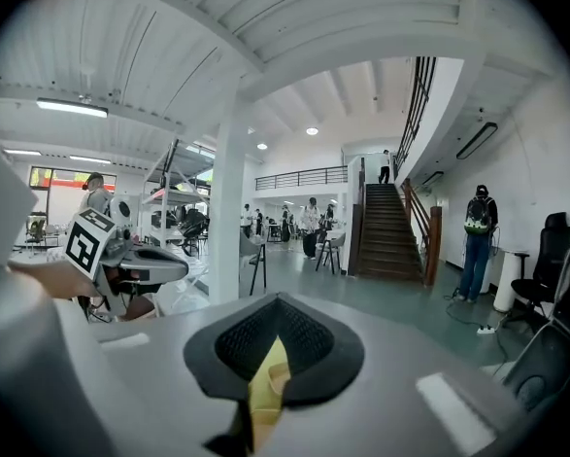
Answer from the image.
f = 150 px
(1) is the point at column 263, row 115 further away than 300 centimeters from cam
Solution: yes
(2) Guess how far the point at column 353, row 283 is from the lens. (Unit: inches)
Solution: 83.9 inches
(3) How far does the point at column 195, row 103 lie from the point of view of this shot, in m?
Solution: 1.452 meters
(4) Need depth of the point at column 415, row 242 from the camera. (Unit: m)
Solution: 2.524 meters
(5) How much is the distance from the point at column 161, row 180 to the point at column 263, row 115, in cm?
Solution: 622.4 centimeters
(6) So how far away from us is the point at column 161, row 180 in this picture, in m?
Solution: 0.954 meters
